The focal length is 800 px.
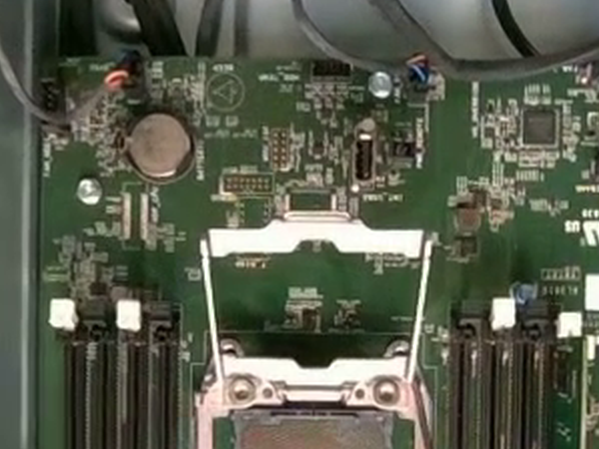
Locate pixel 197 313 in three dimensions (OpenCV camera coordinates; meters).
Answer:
(-0.033, 0.030, 0.260)

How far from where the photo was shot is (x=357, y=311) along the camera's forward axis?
0.259 m

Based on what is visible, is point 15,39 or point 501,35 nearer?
point 15,39

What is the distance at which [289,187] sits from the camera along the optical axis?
264mm

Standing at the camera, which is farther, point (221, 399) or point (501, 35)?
point (501, 35)

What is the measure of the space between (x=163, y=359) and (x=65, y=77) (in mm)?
98

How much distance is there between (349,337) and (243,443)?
49mm

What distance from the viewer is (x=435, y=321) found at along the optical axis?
0.848ft

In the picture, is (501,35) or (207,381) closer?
(207,381)

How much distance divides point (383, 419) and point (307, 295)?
1.86 inches

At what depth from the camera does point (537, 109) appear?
0.870ft

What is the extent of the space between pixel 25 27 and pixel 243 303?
0.111m

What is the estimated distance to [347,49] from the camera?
0.282 meters

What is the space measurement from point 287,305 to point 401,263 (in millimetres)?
40

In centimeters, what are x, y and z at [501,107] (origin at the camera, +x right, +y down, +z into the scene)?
(6.6, -3.7, 26.6)

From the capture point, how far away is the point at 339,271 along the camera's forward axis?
10.27 inches

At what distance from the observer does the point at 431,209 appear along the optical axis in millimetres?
263

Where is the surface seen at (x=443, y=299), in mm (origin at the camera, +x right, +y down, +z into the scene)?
(47, 25, 259)

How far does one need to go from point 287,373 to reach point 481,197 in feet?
0.280

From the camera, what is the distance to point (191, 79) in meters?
0.268

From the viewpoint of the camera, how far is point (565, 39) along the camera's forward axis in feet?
0.925
